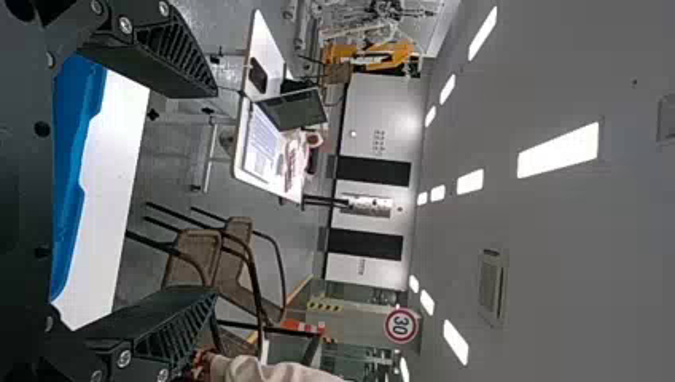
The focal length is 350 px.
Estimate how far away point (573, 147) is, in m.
2.632
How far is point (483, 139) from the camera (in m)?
5.022
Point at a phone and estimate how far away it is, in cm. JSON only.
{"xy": [257, 74], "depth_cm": 120.8}
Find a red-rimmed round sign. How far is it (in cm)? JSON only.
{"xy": [401, 328], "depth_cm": 467.7}
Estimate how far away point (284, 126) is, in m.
1.475
